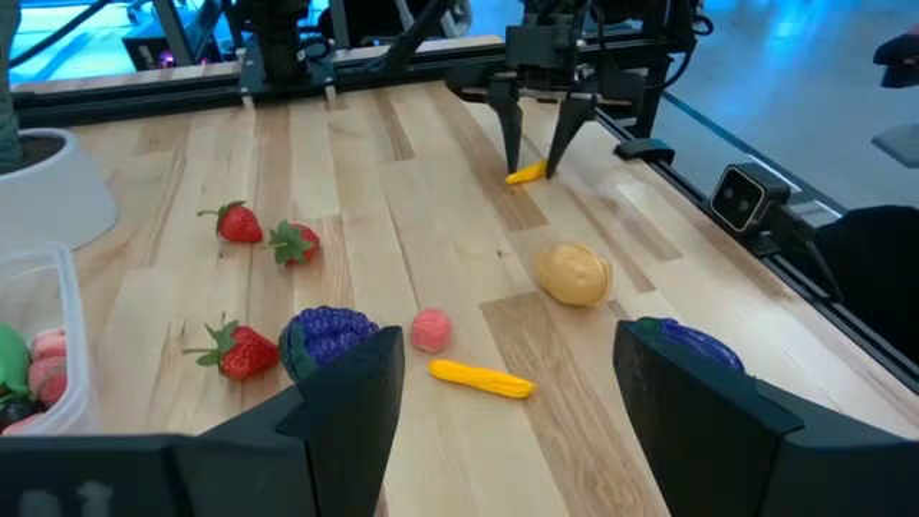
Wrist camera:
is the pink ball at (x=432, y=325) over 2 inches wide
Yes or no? No.
